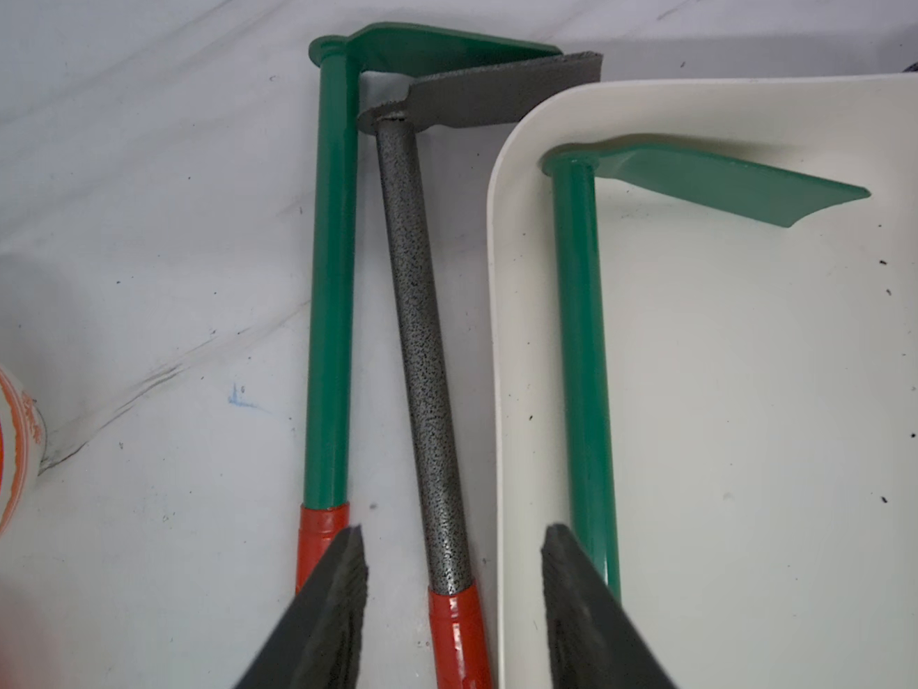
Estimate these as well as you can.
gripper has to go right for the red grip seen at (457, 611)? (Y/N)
Y
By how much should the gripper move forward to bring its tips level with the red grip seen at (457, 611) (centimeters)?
7.3 cm
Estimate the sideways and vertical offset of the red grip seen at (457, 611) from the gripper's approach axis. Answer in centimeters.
1.3 cm to the right, then 14.9 cm down
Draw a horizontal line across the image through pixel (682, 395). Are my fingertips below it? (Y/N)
Y
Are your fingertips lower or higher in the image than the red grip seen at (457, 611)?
higher
